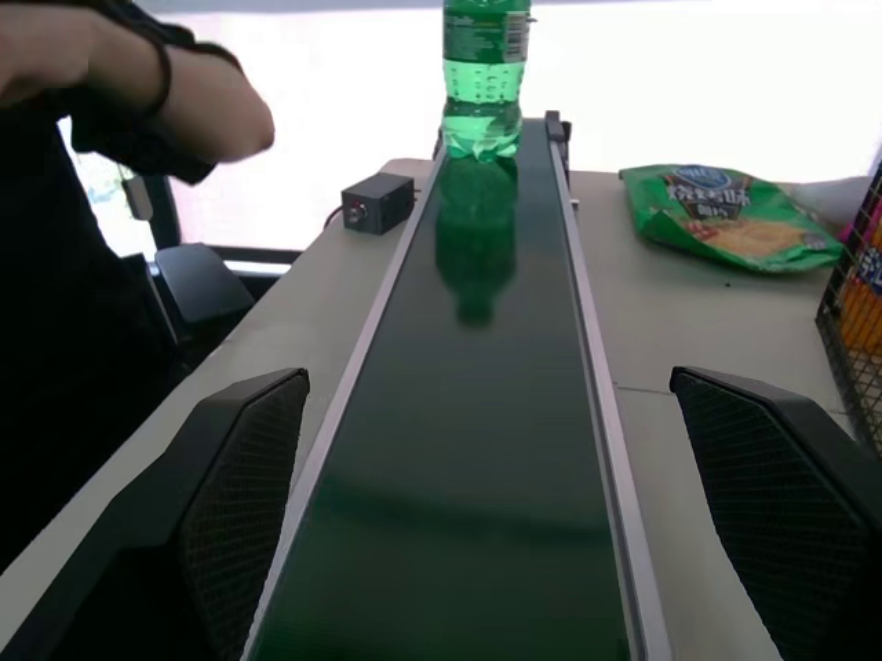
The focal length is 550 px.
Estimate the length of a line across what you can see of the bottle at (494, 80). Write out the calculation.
True size ≈ 5.4 cm
Edges: (446, 80), (522, 81)
Size in pixels = √((522 - 446)² + (81 - 80)²) = 76 px
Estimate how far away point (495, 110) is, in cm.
39.1
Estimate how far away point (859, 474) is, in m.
0.062
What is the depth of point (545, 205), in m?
0.325
